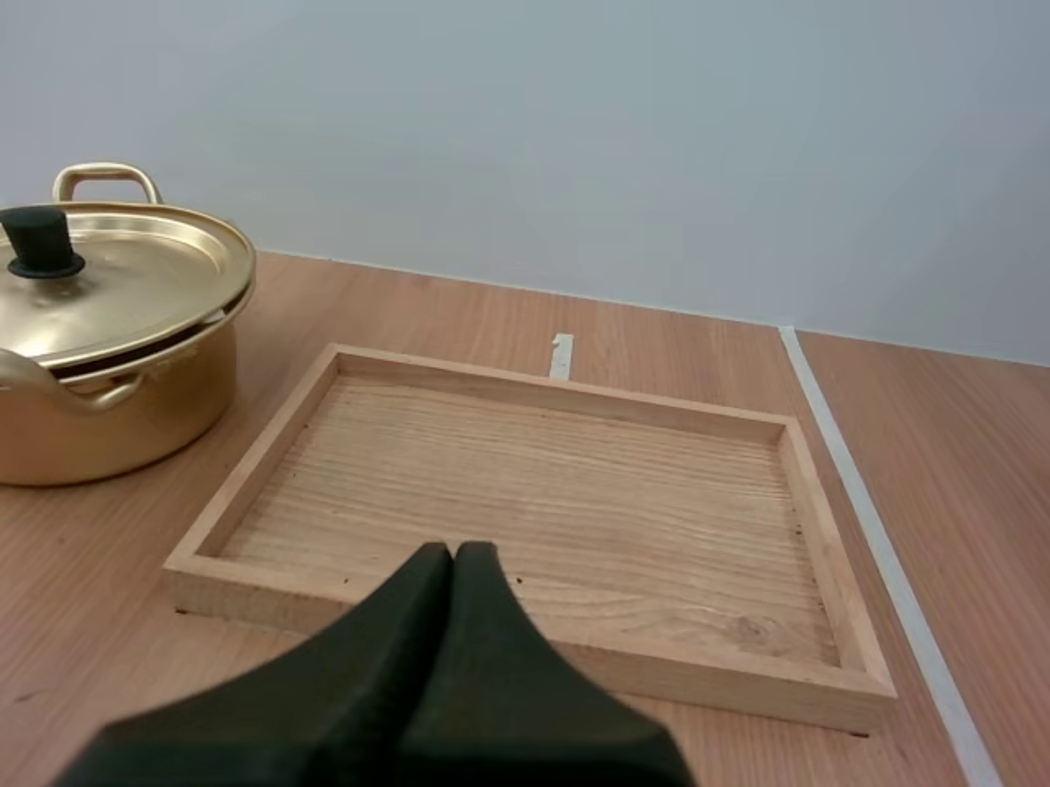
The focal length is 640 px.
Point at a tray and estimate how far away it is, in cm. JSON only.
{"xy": [542, 486], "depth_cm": 30.2}
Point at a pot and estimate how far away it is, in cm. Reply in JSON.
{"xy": [99, 402], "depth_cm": 24.6}
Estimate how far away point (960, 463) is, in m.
0.364
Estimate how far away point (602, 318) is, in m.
0.458
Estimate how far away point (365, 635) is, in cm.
7.8
